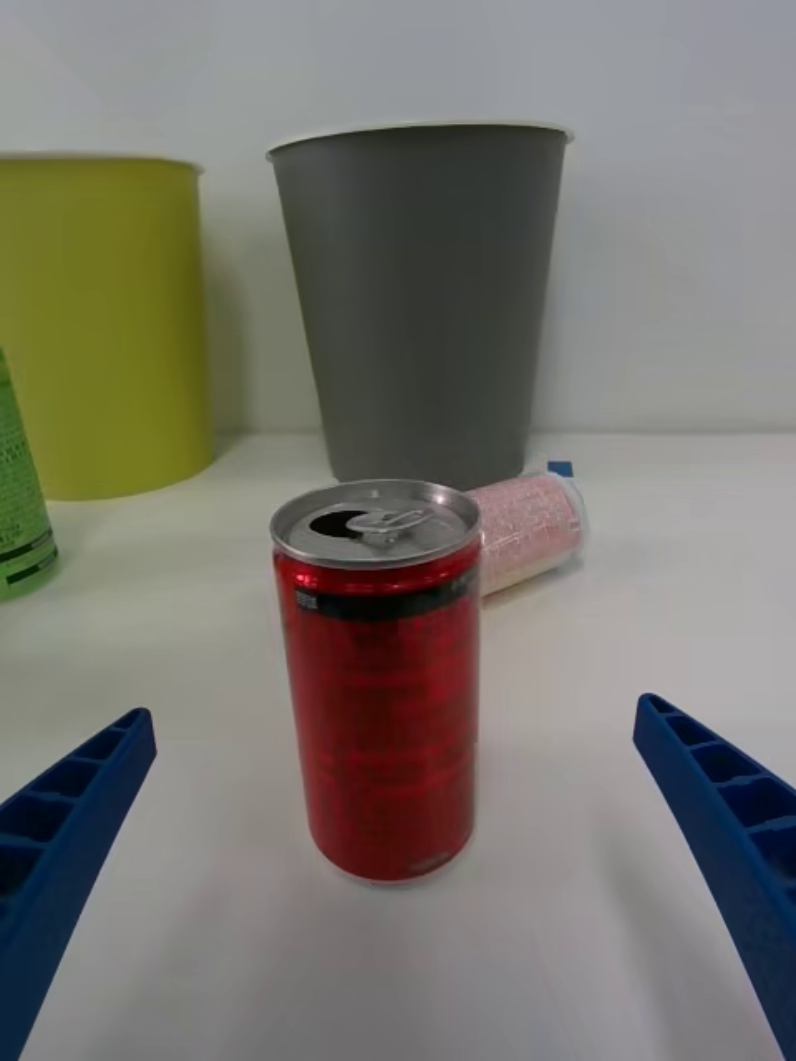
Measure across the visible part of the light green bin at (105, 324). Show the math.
True size: about 22.9 cm
Opposite edges: (93, 156), (113, 498)
Size in pixels = sqrt((113 - 93)^2 + (498 - 156)^2) = 343 px
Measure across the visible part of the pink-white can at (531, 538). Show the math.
True size: about 5.2 cm
Opposite edges: (523, 476), (536, 576)
Size in pixels = sqrt((536 - 523)^2 + (576 - 476)^2) = 101 px
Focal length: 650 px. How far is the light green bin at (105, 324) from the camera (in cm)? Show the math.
Distance from the camera = focal length * true size / size in pixels = 650 * 22.9 / 343 = 43.4 cm
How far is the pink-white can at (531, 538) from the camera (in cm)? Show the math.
Distance from the camera = focal length * true size / size in pixels = 650 * 5.2 / 101 = 33.5 cm
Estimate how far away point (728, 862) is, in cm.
10.3
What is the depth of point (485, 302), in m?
0.41
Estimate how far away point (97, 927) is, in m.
0.18
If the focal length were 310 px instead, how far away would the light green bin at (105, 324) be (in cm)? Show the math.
Distance from the camera = focal length * true size / size in pixels = 310 * 22.9 / 343 = 20.7 cm
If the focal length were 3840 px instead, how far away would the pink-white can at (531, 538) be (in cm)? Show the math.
Distance from the camera = focal length * true size / size in pixels = 3840 * 5.2 / 101 = 197.7 cm
